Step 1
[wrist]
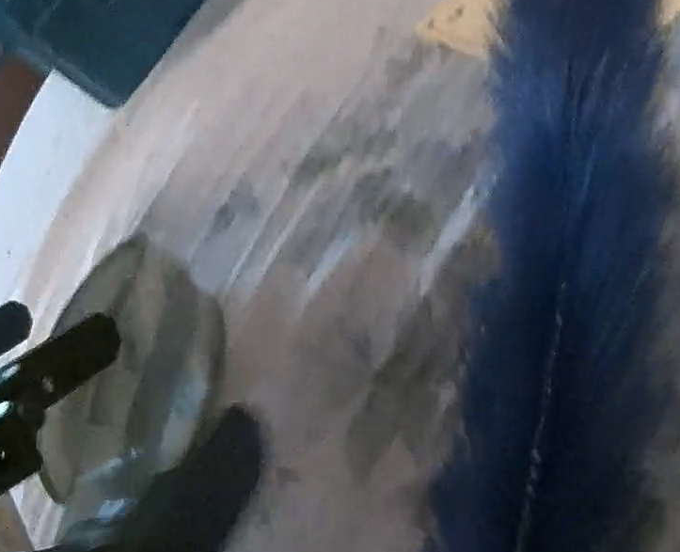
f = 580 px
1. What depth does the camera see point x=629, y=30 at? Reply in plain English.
It's about 6.8 inches away.
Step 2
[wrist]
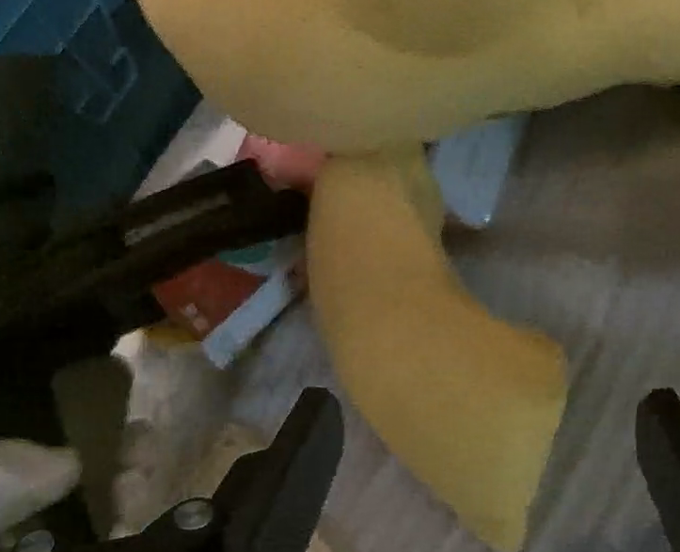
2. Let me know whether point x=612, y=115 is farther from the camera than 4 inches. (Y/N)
Y
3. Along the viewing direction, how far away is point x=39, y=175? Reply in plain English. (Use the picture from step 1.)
Approximately 16.8 inches.
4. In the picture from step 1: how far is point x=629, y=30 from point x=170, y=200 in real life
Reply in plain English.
9.2 inches
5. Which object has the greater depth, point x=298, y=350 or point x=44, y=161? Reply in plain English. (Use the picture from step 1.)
The farther one is point x=44, y=161.
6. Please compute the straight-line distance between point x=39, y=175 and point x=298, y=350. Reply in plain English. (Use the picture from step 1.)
It comes to 13.1 inches.
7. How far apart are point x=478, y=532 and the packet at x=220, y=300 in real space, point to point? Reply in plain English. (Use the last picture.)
About 4.9 inches apart.
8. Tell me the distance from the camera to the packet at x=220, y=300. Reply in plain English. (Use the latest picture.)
Close to 8.6 inches.
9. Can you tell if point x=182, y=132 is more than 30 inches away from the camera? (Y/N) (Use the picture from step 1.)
N
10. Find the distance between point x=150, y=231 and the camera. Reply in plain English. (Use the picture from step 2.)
That's 6.9 inches.
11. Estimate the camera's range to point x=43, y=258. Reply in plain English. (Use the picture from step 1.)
It's 14.3 inches away.
